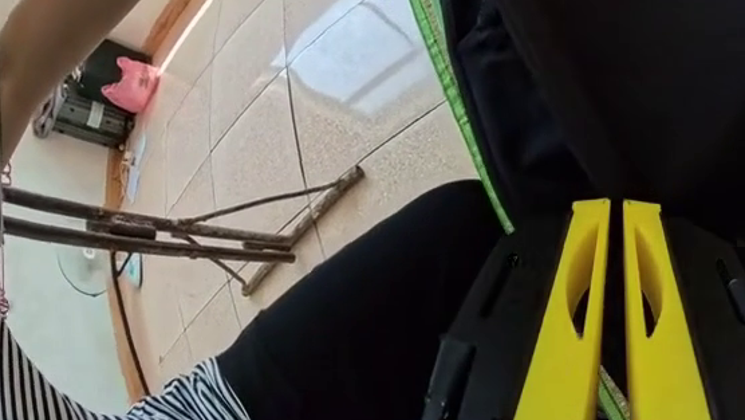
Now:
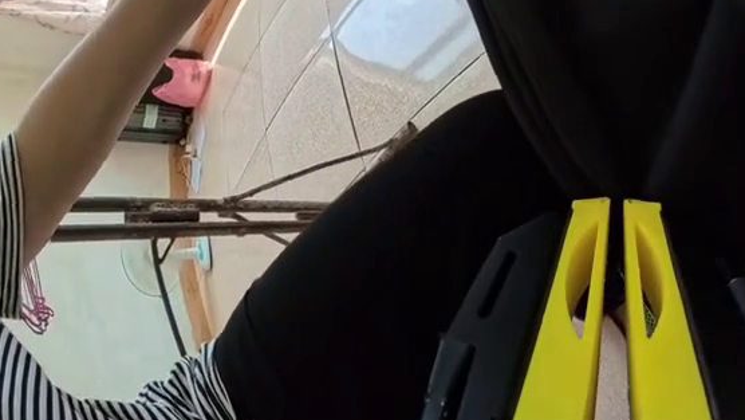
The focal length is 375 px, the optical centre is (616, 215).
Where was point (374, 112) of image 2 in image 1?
[323, 150]
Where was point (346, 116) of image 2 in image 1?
[294, 150]
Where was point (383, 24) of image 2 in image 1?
[338, 66]
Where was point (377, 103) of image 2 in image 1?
[326, 142]
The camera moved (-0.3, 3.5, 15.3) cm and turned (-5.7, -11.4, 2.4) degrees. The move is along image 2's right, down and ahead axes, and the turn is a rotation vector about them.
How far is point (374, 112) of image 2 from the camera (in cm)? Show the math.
Match in image 1: (323, 150)
Lens distortion: too large to triangulate
Depth by eye ~ 104.8 cm
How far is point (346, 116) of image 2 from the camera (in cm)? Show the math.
Match in image 1: (294, 150)
Lens distortion: too large to triangulate
Depth by eye ~ 108.5 cm
